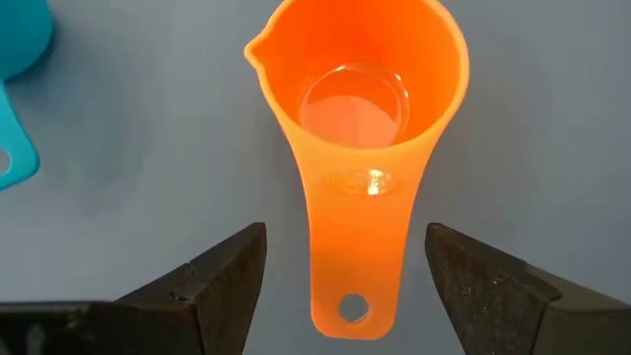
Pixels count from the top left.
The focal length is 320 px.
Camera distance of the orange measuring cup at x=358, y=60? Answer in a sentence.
The photo places the orange measuring cup at x=358, y=60 at a depth of 14.9 cm.

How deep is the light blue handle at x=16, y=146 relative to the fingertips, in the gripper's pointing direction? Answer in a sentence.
In the pointing direction, the distance still to close between the jaws and the light blue handle at x=16, y=146 is 3.3 cm.

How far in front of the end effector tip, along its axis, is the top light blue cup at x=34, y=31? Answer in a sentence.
The axial distance from the jaws to the top light blue cup at x=34, y=31 is 8.2 cm.

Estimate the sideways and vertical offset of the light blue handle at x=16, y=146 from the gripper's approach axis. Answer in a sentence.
The in-plane displacement from the gripper axis to the light blue handle at x=16, y=146 amounts to 13.8 cm left and 2.4 cm up.

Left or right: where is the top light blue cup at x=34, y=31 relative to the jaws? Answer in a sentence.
Relative to the gripper, the top light blue cup at x=34, y=31 is on the left.

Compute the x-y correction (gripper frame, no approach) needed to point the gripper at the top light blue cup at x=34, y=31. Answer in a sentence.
Aligning the claw with the top light blue cup at x=34, y=31 in the gripper's own frame takes 15.6 cm left and 7.2 cm up.

